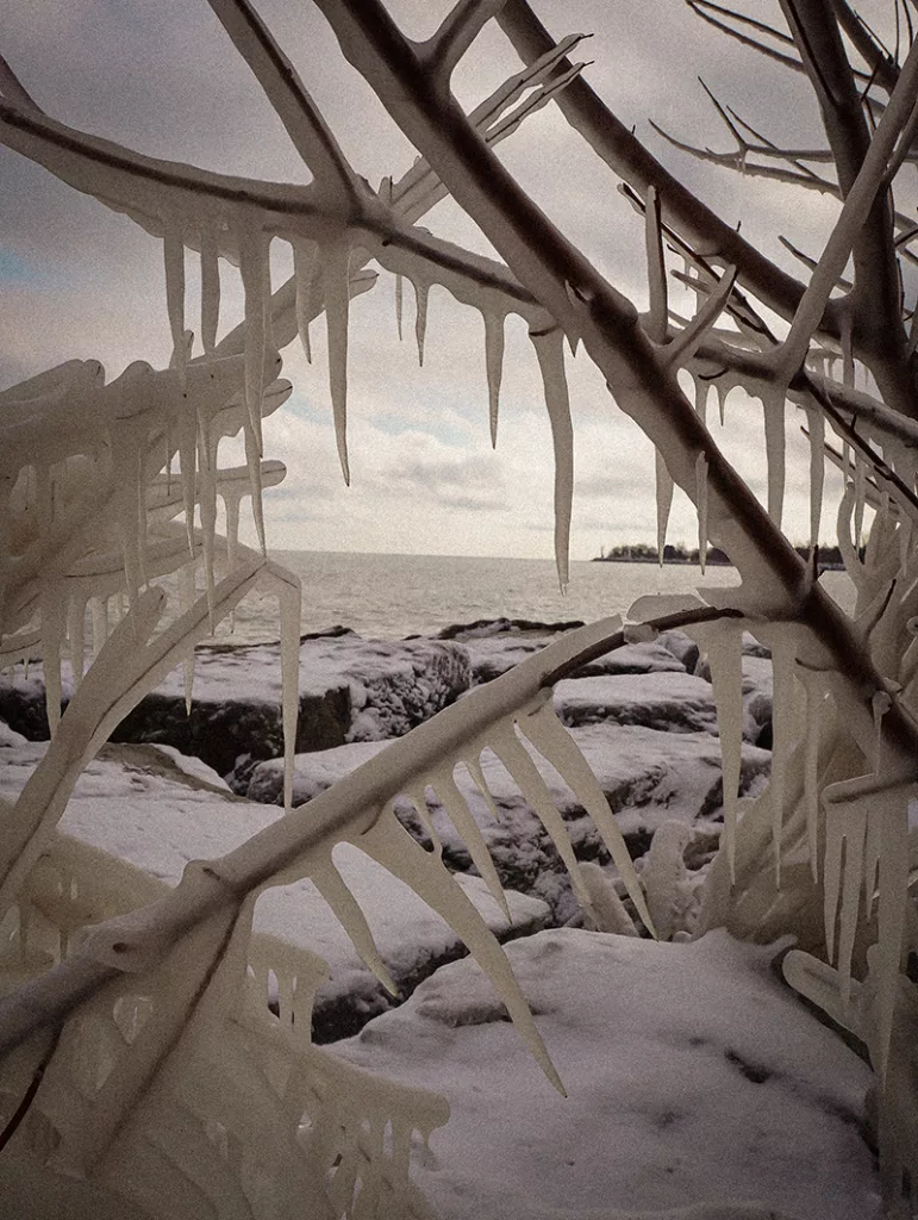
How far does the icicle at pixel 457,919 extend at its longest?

27.1 centimeters

